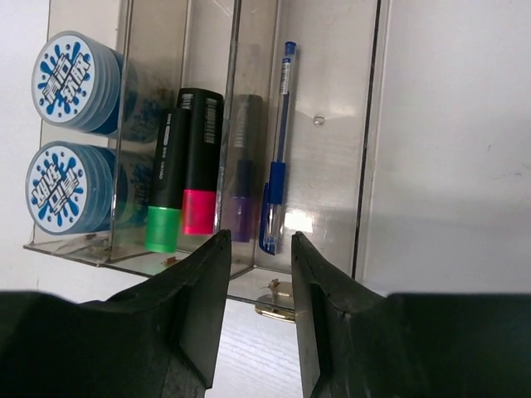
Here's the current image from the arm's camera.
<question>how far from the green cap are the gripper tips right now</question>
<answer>about 10.8cm</answer>
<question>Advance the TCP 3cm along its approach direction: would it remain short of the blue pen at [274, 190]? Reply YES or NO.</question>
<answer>YES</answer>
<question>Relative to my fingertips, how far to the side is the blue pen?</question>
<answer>right 0.6cm</answer>
